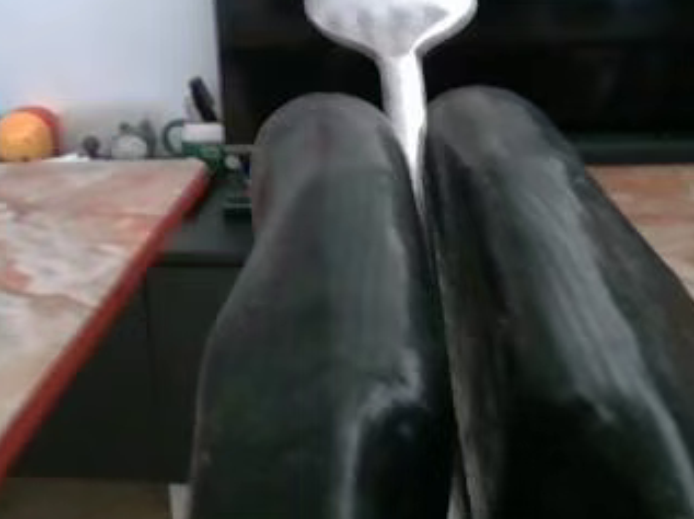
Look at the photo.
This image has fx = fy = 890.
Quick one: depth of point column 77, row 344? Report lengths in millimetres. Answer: Approximately 541 mm
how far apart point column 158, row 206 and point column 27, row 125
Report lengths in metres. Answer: Approximately 0.804 m
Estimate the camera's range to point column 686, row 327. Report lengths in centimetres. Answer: Approximately 7.0 cm
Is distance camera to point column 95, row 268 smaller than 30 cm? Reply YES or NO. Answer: NO
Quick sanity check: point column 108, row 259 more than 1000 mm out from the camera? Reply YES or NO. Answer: NO
